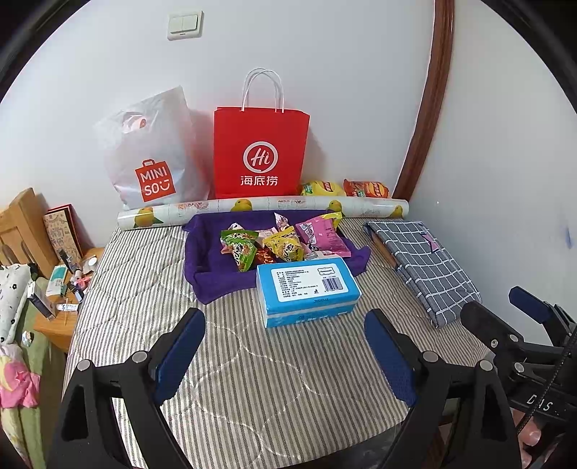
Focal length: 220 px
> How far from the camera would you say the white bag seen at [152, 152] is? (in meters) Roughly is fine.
0.39 m.
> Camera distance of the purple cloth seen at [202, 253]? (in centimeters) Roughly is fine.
42 cm.
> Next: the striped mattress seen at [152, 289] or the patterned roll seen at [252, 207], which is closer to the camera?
The striped mattress.
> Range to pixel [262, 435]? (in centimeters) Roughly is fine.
21 cm.
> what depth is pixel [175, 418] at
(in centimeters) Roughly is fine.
20 cm.
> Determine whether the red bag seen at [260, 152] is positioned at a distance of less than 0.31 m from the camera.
Nope.
